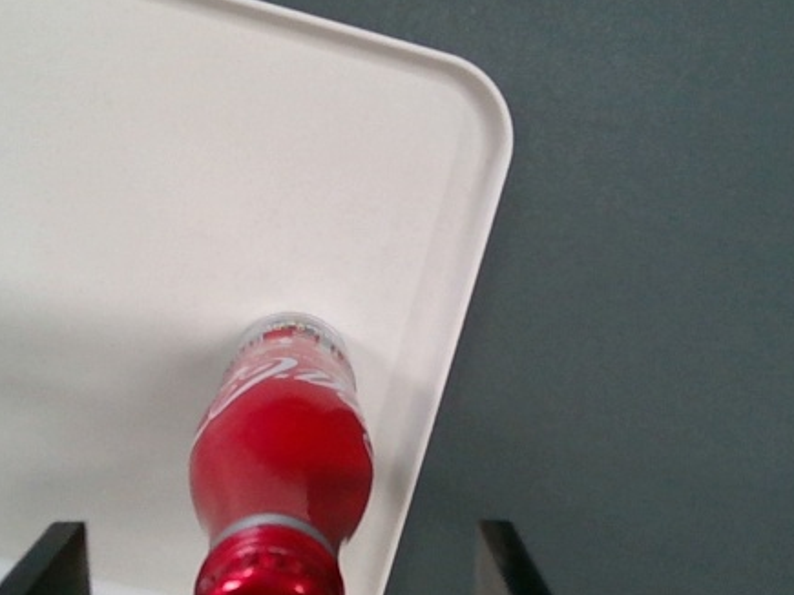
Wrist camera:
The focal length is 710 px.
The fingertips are 5.8 inches off the work surface.
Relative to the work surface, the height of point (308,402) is 4.3 inches.
